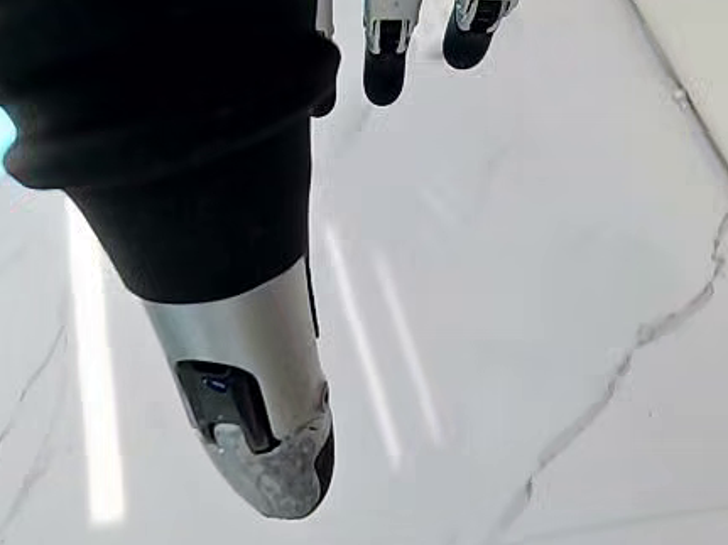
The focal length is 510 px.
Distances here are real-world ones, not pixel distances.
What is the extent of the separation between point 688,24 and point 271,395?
0.62 meters

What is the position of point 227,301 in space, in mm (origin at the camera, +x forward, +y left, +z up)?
(59, 16, -3)

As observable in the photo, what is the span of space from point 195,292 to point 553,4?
72.4 centimetres

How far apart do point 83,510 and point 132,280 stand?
2.703 feet

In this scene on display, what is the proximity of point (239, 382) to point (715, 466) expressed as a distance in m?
0.55

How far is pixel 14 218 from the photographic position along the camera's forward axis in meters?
0.94

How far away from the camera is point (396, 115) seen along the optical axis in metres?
0.70

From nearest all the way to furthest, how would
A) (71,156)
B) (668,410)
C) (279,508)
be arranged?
(71,156), (279,508), (668,410)

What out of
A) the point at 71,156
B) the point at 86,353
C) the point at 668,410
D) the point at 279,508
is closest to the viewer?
the point at 71,156

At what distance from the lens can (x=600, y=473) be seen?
1.670ft

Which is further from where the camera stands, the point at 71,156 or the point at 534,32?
the point at 534,32

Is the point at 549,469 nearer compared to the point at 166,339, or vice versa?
the point at 166,339

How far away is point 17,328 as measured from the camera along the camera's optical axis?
0.85 metres

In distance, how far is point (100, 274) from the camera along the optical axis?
0.81m

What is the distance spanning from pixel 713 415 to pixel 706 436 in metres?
0.02

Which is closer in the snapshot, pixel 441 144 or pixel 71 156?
pixel 71 156

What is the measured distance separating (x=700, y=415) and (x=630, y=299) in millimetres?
118

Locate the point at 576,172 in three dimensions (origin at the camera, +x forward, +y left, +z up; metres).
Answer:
(0.596, -0.228, 0.108)

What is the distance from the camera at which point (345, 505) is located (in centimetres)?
57.7

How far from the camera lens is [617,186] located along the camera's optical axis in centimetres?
57.8

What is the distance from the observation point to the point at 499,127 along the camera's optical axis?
644 millimetres

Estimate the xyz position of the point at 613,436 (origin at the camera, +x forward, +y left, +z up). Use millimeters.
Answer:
(514, -233, -155)

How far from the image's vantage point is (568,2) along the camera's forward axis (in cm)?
65.2
